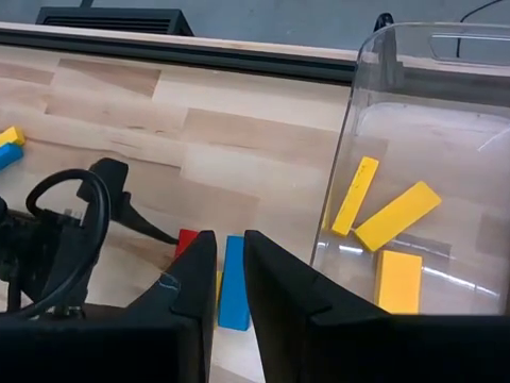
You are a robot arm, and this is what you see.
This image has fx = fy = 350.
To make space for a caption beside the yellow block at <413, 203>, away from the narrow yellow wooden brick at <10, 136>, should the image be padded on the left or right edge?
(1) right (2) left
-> (1)
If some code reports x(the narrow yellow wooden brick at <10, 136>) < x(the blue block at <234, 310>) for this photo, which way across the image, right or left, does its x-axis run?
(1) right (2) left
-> (1)
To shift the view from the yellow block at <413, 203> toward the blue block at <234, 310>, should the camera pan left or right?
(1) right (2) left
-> (2)
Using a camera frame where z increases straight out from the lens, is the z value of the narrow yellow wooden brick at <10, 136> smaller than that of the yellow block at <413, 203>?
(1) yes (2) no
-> (2)
